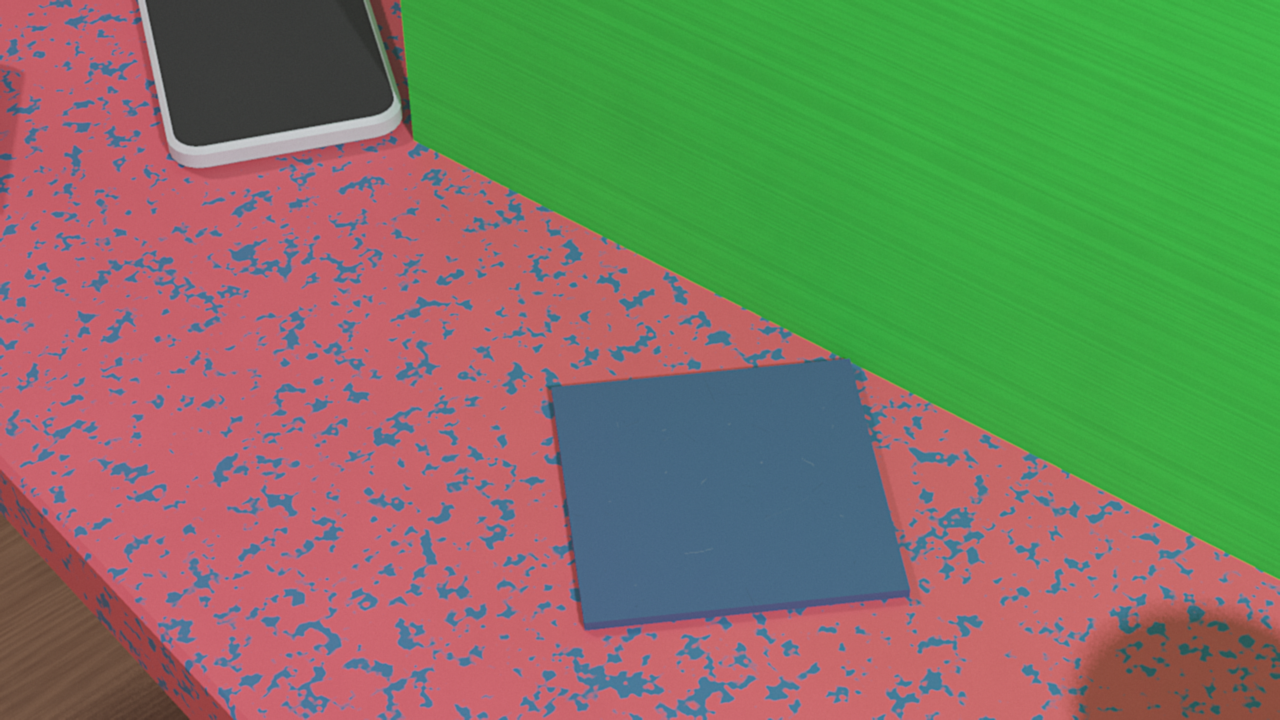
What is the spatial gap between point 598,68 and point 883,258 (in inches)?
3.80

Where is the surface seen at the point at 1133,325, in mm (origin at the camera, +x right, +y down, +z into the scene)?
(121, -8, 601)

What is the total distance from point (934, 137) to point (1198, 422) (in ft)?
0.32

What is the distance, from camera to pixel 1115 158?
572mm

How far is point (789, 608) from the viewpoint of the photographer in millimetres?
616

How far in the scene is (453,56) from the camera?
2.325 feet

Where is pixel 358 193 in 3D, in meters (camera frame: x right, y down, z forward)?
(-0.084, -0.050, 0.729)

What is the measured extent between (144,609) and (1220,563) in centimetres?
27.5

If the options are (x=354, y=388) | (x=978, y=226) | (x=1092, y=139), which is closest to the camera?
(x=1092, y=139)

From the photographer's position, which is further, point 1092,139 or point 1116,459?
point 1116,459

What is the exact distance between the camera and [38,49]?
0.78 m

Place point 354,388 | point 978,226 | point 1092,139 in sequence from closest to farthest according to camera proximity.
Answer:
point 1092,139
point 978,226
point 354,388

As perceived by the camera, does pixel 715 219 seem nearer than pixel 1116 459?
No

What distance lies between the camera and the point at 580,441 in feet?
2.14

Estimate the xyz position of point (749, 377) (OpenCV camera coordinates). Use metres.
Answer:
(0.030, 0.005, 0.670)

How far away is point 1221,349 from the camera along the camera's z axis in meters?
0.59

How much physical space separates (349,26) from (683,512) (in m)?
0.23

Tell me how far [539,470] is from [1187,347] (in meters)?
0.17

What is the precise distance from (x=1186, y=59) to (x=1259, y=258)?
53 mm

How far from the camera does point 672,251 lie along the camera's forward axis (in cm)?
69.9

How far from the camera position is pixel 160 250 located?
0.71 m

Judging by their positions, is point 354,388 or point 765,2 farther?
point 354,388

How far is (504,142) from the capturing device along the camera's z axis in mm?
718
